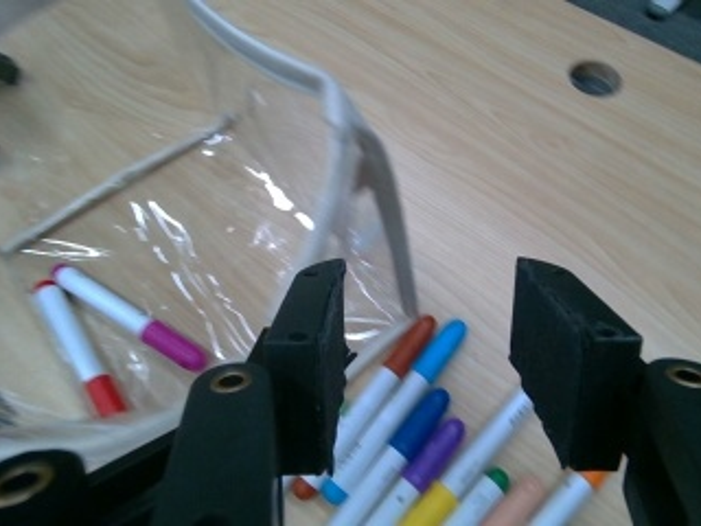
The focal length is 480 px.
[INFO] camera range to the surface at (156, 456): 2.6 inches
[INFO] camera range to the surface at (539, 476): 10.9 inches
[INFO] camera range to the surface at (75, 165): 16.1 inches
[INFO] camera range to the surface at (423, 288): 13.3 inches
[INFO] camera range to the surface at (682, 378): 2.5 inches
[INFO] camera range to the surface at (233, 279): 13.8 inches
